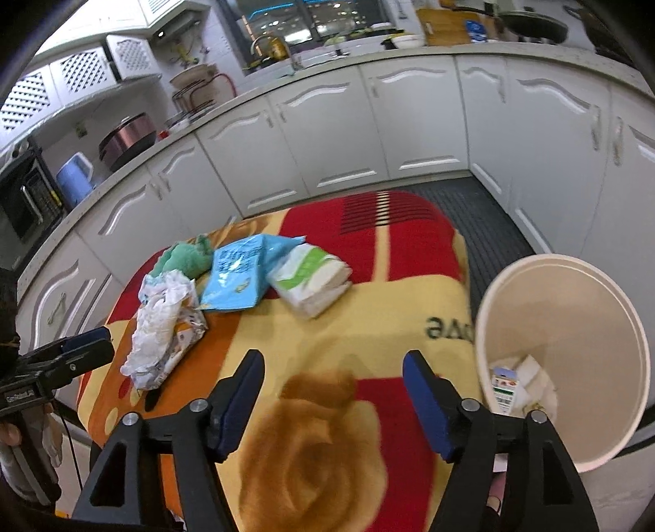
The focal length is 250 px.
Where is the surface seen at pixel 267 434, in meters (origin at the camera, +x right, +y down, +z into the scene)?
(-0.042, 0.100, 0.151)

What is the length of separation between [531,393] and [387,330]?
399mm

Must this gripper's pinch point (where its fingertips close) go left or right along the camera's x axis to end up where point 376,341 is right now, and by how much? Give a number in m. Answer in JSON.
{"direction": "right", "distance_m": 0.032}

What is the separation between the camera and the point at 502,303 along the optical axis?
0.257 meters

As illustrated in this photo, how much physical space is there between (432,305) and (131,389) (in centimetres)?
33.7

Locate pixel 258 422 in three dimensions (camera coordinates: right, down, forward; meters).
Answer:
(-0.050, 0.095, 0.158)

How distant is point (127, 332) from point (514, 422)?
0.454 metres

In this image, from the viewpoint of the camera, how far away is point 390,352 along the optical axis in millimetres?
164

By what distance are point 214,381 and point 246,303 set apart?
0.077 meters

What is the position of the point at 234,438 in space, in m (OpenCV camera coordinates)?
(-0.032, 0.051, 0.072)

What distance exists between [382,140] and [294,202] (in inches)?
24.30

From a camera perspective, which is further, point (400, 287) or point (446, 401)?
point (400, 287)

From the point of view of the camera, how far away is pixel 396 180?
1.251 meters

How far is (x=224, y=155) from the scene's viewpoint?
116.3cm

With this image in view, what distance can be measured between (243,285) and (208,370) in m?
0.085

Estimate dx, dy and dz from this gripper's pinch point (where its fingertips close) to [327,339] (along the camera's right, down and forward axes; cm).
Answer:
(-0.2, 0.0, 5.7)

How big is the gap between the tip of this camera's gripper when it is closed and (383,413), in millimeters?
52

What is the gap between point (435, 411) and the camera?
0.075 m

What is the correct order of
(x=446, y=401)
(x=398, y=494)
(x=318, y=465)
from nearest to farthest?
(x=446, y=401)
(x=398, y=494)
(x=318, y=465)

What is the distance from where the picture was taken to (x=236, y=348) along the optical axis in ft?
0.689

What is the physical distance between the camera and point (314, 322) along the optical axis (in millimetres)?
199

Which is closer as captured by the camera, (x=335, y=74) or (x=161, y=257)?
(x=161, y=257)

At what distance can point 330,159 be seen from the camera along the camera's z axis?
1190 millimetres

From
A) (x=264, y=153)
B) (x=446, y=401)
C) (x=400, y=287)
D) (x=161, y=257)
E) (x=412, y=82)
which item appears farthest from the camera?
(x=264, y=153)

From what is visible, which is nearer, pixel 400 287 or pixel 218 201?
pixel 400 287

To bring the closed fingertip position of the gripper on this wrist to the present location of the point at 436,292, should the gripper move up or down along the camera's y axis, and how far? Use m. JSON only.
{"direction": "up", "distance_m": 0.035}

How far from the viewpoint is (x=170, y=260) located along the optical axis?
11.05 inches
